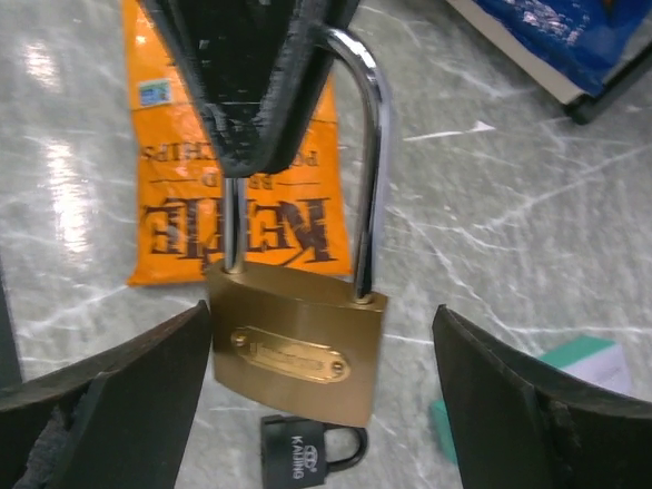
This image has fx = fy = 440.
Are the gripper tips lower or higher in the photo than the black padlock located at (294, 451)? Higher.
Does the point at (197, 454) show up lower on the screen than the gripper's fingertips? Yes.
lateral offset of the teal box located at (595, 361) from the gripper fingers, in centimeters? Right 24.1 cm.
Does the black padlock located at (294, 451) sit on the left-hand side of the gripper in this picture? Yes.
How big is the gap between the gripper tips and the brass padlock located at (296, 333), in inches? 1.0 in.
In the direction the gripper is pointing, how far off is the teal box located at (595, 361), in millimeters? 106 mm.
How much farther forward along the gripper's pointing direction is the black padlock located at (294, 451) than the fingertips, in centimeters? 2.1 cm.
